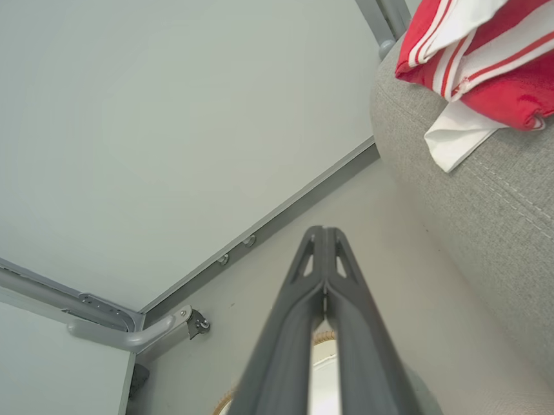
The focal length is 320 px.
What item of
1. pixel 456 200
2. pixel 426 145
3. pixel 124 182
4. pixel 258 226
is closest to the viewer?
pixel 456 200

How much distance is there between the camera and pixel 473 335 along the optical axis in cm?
42.3

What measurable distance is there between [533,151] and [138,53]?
0.598m

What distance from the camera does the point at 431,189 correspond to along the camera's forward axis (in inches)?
10.54

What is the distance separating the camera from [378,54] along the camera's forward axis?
61.1 cm

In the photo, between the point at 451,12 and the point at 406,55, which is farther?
the point at 406,55

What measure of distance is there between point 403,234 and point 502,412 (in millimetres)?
319

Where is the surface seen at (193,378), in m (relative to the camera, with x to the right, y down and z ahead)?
(-0.197, 0.410, 0.774)

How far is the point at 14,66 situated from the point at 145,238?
418mm

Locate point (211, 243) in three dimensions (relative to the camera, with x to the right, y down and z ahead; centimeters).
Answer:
(-16.9, 9.5, 85.1)

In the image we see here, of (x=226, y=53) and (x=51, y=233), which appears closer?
(x=226, y=53)

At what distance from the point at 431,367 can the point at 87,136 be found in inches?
28.47

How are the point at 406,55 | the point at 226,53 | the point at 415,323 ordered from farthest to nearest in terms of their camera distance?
the point at 226,53 → the point at 415,323 → the point at 406,55

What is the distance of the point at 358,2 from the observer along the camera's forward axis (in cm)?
55.5

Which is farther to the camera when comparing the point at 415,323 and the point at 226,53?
the point at 226,53

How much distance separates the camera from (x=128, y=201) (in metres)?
0.742

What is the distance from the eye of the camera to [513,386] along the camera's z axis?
0.360 meters

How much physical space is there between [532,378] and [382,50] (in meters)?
0.588

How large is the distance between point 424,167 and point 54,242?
0.832 m

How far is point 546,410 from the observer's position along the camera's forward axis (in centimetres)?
32.7

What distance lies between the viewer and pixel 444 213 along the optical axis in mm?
254

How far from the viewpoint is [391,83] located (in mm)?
333

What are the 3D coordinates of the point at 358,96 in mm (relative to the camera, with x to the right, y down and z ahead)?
(172, -236, 659)
